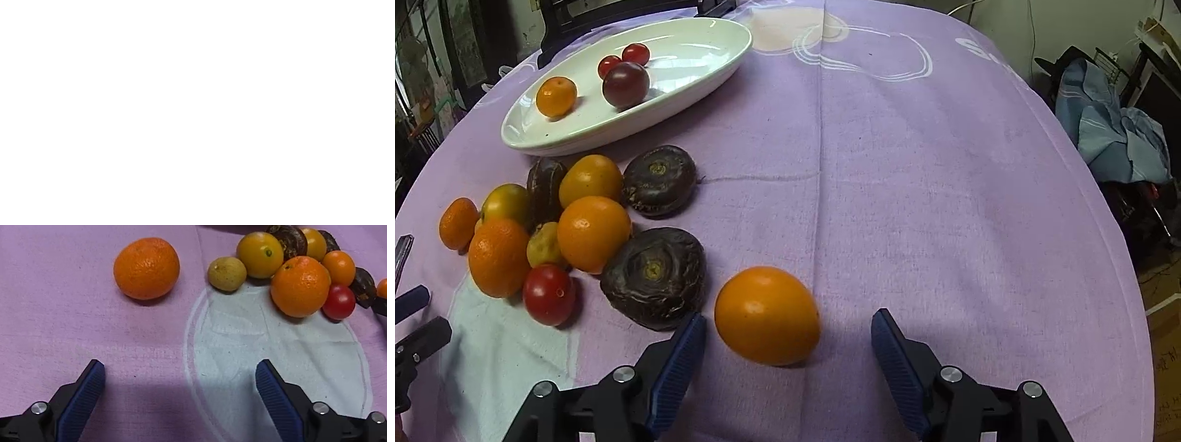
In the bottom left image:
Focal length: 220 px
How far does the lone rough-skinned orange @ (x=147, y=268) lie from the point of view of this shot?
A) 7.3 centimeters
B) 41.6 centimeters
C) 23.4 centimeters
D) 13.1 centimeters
D)
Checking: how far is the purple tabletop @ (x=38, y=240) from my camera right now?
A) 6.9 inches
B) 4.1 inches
A)
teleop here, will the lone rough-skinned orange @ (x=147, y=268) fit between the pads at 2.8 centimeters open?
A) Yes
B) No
B)
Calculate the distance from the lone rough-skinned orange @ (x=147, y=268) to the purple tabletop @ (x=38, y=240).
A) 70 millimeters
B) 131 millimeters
B)
